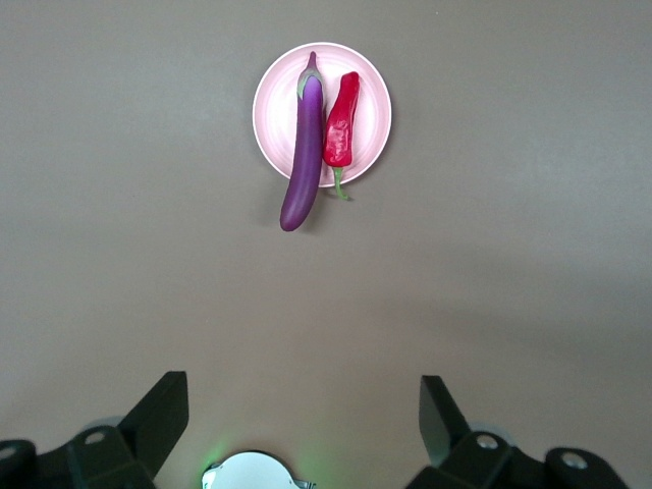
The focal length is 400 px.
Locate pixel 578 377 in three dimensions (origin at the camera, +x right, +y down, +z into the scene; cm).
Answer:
(40.4, 20.9, 63.5)

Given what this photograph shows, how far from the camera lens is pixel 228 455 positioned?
0.71 meters

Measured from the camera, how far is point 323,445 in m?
0.69

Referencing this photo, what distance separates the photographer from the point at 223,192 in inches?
24.16

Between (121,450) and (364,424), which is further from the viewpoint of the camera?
(364,424)

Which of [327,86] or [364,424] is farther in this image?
[364,424]

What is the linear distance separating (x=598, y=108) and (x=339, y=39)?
0.38 meters

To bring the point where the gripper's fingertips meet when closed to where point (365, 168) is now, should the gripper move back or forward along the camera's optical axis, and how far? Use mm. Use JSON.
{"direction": "forward", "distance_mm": 406}

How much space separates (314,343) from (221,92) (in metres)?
0.42

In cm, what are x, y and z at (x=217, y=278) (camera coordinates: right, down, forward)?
(-18.1, 4.8, 64.1)

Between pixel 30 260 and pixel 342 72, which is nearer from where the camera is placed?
pixel 342 72

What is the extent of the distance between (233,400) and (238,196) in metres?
0.35

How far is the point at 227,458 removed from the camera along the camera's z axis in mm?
707

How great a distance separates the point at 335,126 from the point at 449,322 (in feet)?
1.15

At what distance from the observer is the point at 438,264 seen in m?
0.61

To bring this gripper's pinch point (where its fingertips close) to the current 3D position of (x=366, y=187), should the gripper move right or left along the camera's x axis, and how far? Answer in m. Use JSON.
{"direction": "right", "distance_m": 0.066}

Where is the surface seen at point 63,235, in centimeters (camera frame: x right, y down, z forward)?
(-43.6, -2.1, 64.3)

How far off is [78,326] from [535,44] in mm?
842

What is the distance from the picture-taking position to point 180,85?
0.59 m

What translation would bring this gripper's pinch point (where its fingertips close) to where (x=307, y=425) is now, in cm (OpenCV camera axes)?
(-2.8, 24.4, 51.9)

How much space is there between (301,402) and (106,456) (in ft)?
2.03

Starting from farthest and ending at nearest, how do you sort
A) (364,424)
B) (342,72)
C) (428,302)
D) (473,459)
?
(364,424)
(428,302)
(342,72)
(473,459)

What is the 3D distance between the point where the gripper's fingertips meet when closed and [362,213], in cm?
46.3

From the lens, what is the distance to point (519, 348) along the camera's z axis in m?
0.63

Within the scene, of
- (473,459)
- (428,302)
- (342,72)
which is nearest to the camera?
(473,459)

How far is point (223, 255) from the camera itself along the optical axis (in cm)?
63.3

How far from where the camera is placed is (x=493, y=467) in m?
0.10
